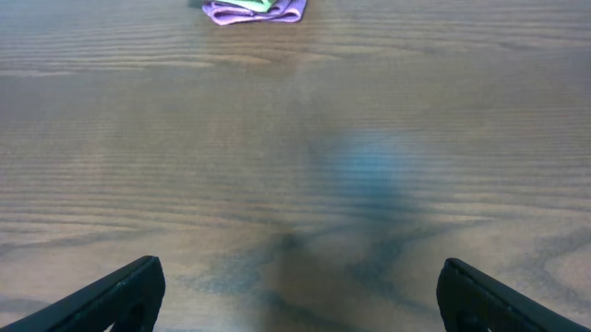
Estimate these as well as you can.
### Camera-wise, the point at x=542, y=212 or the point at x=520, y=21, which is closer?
the point at x=542, y=212

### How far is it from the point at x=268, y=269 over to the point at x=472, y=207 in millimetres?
157 mm

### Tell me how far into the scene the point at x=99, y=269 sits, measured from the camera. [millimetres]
216 mm

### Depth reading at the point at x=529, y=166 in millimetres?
236 mm

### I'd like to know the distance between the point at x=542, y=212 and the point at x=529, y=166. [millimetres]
39 mm

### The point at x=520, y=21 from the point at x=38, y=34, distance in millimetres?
564 mm

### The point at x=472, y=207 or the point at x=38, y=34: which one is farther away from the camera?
the point at x=38, y=34

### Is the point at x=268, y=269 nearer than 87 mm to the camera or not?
no

